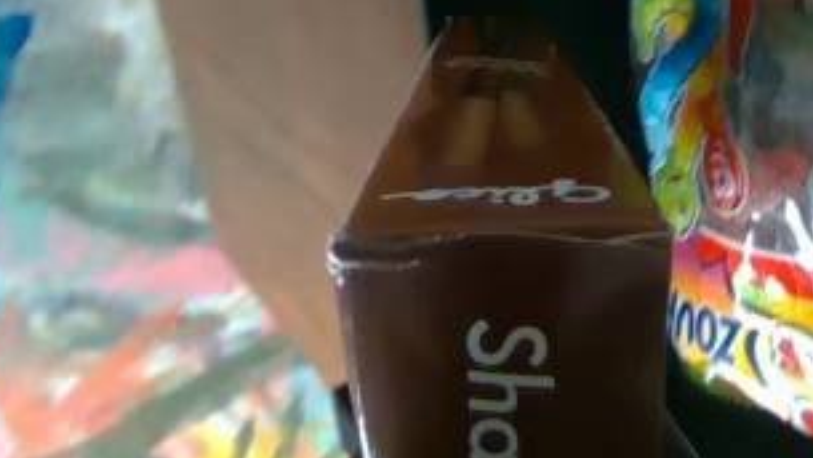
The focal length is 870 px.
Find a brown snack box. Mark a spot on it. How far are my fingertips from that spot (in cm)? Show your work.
Where the fingertips would meet: at (507, 446), depth: about 9.5 cm
Brown snack box: at (502, 262), depth: about 6.0 cm
Ahead = object depth - fingertip depth = 6.0 - 9.5 = -3.5 cm
Right of the fingertips: about 0.0 cm
Down from the fingertips: about -2.6 cm
Distance = sqrt(ahead^2 + right^2 + down^2) = sqrt((-3.5)^2 + 0.0^2 + (-2.6)^2) = 4.4 cm
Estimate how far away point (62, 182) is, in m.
1.088
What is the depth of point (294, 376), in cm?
143.2
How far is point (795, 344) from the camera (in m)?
0.201
